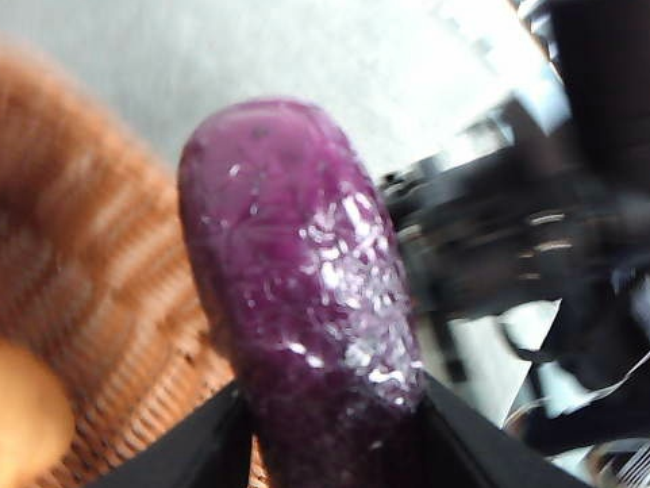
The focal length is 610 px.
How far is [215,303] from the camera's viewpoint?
0.321 ft

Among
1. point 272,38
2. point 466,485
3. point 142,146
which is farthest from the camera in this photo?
point 272,38

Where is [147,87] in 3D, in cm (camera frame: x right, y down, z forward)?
(-13.6, -12.0, 48.1)

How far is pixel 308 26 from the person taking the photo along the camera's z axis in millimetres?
649

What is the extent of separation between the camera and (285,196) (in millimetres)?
93

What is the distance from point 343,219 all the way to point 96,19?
45.9 centimetres

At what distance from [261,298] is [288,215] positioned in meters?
0.01

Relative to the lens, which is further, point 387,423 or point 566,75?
point 566,75

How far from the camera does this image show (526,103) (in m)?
0.25

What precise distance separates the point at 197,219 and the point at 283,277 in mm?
16

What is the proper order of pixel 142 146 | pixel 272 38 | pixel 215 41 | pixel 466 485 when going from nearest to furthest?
pixel 466 485, pixel 142 146, pixel 215 41, pixel 272 38

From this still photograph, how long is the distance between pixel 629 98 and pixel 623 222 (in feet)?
0.16

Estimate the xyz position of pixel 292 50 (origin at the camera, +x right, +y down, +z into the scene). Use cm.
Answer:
(-3.2, -19.0, 61.4)

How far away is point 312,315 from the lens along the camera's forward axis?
0.09 m

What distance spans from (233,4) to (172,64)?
0.399 ft

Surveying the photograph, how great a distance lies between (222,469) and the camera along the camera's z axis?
92 millimetres

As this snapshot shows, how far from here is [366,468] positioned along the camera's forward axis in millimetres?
102

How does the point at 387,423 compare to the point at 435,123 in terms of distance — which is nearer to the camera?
the point at 387,423

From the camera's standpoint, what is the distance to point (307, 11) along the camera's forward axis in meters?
0.66

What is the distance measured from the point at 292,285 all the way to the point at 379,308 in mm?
16

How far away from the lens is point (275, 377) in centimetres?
9.7

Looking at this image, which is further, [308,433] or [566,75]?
[566,75]

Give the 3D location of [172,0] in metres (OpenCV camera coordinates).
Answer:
(-0.132, -0.210, 0.545)
